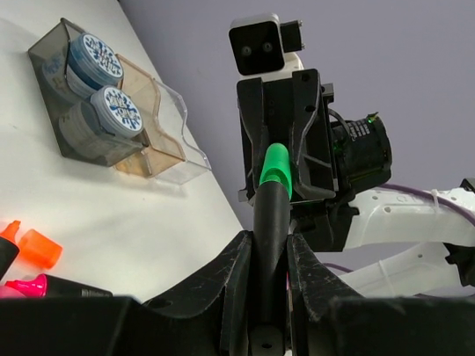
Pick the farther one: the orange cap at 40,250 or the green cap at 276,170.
the orange cap
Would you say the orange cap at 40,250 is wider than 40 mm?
no
